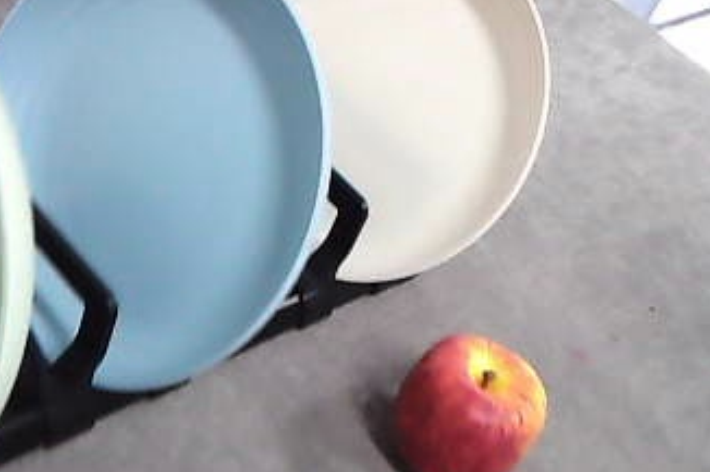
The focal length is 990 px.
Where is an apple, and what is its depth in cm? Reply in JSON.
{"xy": [471, 401], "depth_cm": 46.1}
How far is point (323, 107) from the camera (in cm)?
39.6
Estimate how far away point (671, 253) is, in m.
0.721
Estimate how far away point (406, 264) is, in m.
0.537
